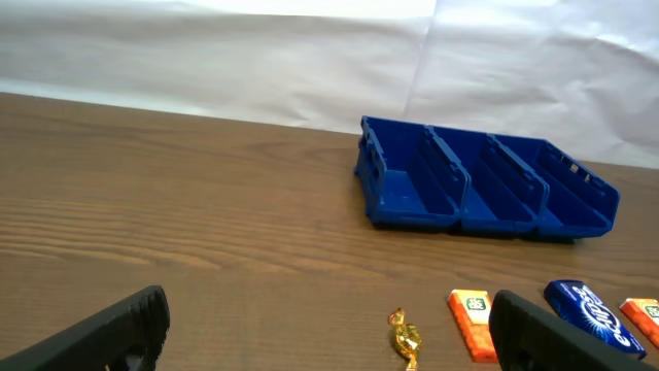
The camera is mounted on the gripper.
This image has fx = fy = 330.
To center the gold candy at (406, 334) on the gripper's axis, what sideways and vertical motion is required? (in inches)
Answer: right 2.5 in, then down 6.1 in
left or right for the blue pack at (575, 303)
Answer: right
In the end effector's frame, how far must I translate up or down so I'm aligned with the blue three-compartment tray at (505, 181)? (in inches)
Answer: down 4.6 in
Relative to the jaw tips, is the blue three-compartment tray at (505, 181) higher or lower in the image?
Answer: higher
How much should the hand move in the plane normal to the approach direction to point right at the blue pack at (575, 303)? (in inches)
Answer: right 9.1 in, then down 6.3 in
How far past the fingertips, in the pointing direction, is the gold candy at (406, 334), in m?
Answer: 0.121 m
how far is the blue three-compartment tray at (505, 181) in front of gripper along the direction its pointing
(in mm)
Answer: 336 mm
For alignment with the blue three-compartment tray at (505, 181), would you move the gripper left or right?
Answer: right
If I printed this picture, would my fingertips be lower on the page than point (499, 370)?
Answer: no
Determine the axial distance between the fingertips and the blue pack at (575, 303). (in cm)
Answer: 16.3 cm
